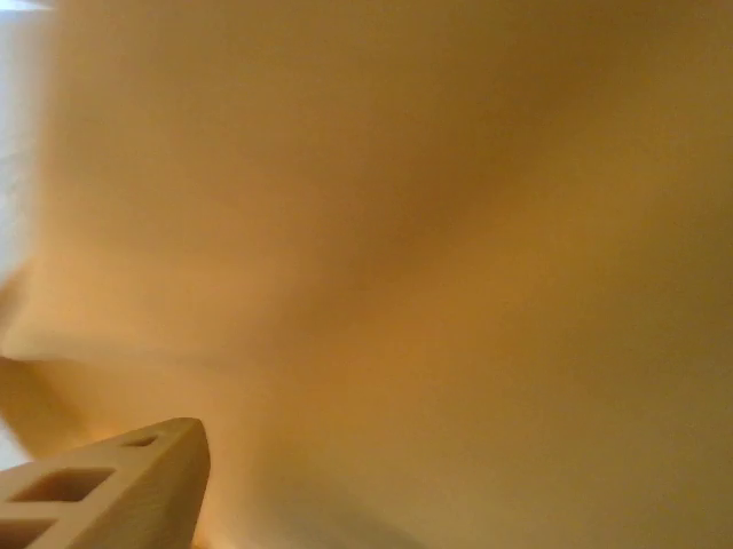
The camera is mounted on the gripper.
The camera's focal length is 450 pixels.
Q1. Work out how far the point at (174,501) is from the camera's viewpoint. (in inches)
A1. 3.1 inches

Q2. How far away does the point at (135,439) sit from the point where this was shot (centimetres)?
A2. 8.1 centimetres

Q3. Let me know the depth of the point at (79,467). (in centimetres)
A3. 7.2 centimetres

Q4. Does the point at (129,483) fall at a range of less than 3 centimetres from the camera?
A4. no

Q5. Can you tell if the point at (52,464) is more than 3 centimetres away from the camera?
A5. yes

